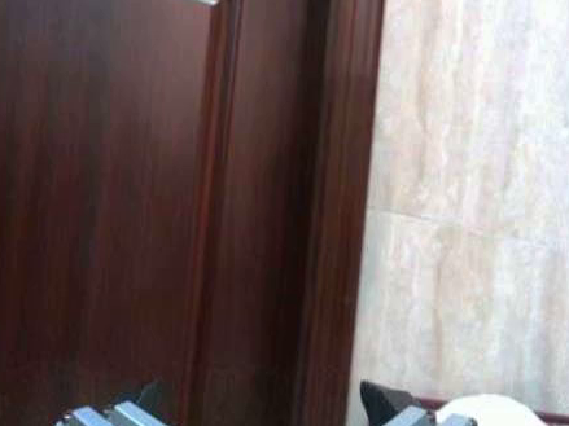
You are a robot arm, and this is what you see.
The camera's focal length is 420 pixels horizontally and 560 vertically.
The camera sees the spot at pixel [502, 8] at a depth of 71 cm.
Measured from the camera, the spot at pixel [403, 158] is 65 cm away.
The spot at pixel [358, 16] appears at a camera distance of 62 cm.
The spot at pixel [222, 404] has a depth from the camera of 65 cm.
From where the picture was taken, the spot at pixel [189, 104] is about 65 cm away.
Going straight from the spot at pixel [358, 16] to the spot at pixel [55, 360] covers 58 cm.
